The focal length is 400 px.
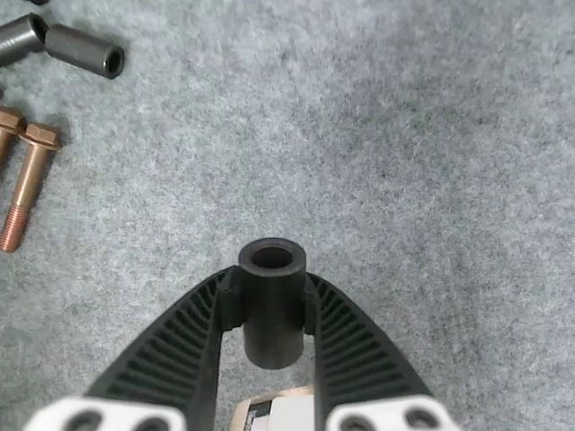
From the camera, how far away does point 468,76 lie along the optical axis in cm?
21.2

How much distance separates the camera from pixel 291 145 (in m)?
0.220

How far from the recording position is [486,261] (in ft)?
0.720

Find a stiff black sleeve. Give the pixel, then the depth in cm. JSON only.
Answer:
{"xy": [271, 314], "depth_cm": 12.1}

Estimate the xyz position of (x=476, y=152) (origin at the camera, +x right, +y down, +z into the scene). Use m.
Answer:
(0.095, -0.034, 0.215)

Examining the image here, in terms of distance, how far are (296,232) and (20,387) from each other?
19.0 centimetres

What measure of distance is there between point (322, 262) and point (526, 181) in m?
0.116

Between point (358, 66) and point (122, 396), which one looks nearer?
point (122, 396)

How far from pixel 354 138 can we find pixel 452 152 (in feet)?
0.171

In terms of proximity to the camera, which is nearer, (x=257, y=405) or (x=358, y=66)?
(x=358, y=66)

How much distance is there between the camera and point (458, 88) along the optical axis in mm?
213

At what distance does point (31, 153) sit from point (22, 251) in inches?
2.34

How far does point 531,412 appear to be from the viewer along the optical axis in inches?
8.76

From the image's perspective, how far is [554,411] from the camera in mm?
222

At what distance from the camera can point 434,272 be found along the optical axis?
222mm

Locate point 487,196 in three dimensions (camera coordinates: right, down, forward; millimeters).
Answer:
(102, -11, 217)

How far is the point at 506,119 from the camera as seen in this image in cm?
21.2

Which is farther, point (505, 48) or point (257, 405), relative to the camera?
point (257, 405)
